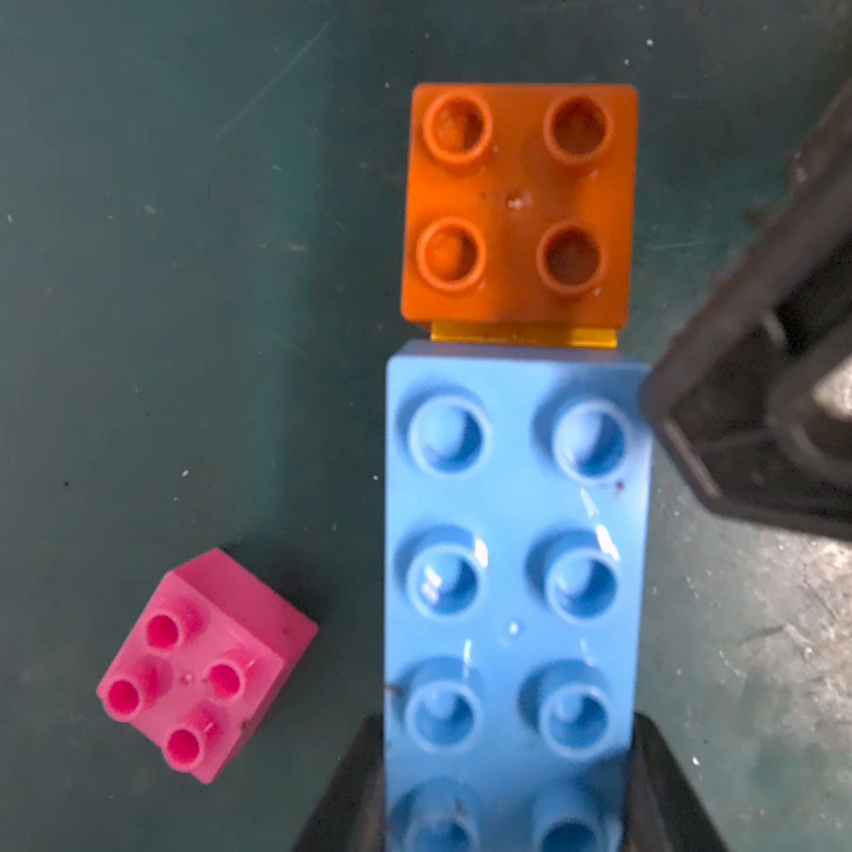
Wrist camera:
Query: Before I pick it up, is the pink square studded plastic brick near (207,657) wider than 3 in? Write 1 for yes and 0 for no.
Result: 0
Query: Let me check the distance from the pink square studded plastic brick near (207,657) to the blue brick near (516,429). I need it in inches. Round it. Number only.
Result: 4
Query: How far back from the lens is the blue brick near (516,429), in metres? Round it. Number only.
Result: 0.08
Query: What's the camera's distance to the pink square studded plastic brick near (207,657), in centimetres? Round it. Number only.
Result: 13
